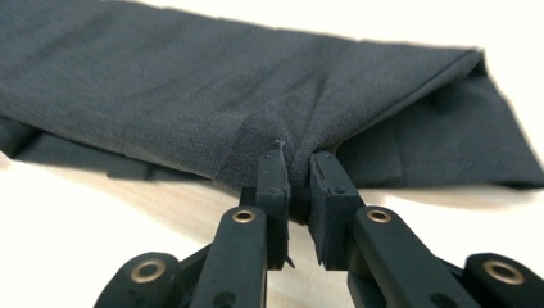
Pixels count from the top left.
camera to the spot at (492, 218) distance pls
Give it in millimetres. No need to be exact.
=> I'd estimate 150 mm.
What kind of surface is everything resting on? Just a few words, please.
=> A pale, wood-like surface.
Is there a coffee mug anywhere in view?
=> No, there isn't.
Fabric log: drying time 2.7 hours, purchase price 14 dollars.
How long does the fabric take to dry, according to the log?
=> According to the log, the fabric takes 2.7 hours to dry.
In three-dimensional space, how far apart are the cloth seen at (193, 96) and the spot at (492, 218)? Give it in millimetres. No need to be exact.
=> About 188 mm apart.
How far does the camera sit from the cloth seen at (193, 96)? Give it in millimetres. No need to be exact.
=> About 180 mm from the camera.
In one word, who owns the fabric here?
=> Unknown; the photo can't show that.
